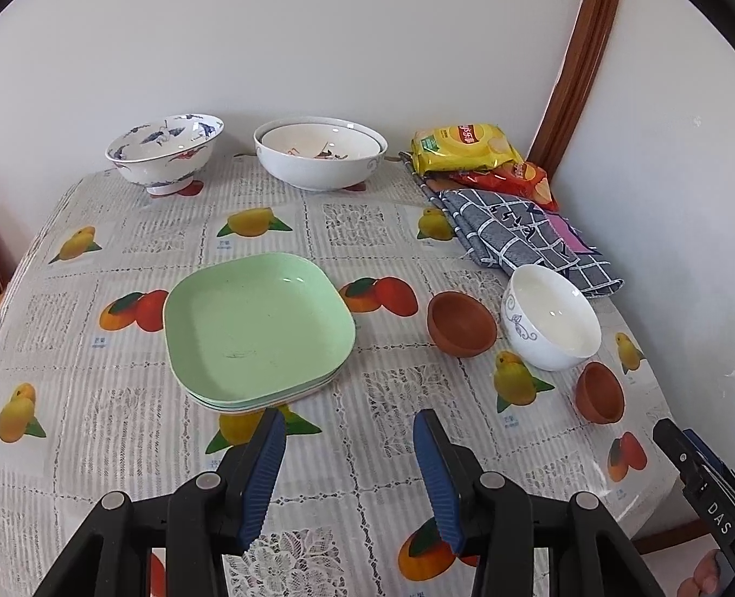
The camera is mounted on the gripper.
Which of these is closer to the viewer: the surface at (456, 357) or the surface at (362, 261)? The surface at (456, 357).
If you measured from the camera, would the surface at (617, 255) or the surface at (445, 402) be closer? The surface at (445, 402).
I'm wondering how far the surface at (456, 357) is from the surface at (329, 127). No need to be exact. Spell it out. Forty-four centimetres.
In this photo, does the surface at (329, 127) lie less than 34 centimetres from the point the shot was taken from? No.
